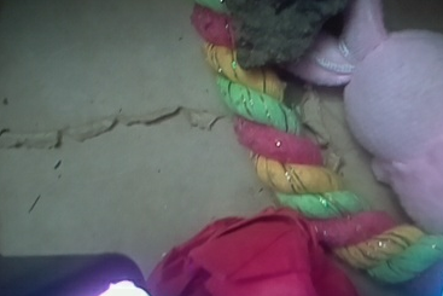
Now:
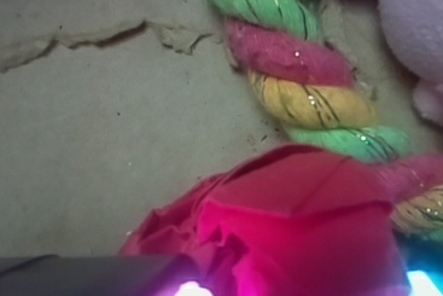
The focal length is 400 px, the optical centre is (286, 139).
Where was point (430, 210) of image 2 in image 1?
[369, 253]
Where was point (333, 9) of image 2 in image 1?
[313, 100]
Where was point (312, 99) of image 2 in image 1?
[287, 175]
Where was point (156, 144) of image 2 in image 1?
[184, 193]
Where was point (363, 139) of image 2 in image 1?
[323, 202]
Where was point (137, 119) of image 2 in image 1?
[171, 175]
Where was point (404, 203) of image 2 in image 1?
[353, 246]
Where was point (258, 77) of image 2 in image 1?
[254, 155]
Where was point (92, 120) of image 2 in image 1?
[141, 175]
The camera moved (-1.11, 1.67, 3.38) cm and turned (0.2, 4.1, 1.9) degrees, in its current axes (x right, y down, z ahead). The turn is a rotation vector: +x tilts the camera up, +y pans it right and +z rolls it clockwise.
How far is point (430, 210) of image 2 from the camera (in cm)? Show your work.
Same point in image 1: (369, 253)
Lens distortion: small
Without the rotation = (369, 253) rotated by (-0.2, -4.1, -1.9) degrees = (343, 251)
Shift in x = 343 - 430 = -87 px
Pixels from centre = 343 - 286 = 57 px
Depth = (focal length * move right - pixels from centre * move ahead) / shift = (400 * (-1.11) - 57 * 3.38) / (-87) = (-444 - 192.66) / (-87) = -636.66 / (-87) = 7.3 cm
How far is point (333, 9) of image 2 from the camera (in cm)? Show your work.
Same point in image 1: (313, 100)
Lens distortion: small
Without the rotation = (313, 100) rotated by (-0.2, -4.1, -1.9) degrees = (283, 101)
Shift in y = 101 - 9 = 92 px
Pixels from centre = 101 - 139 = -38 px
Depth = (focal length * move down - pixels from centre * move ahead) / shift = (400 * 1.67 - (-38) * 3.38) / 92 = (668 - (-128.44)) / 92 = 796.44 / 92 = 8.7 cm
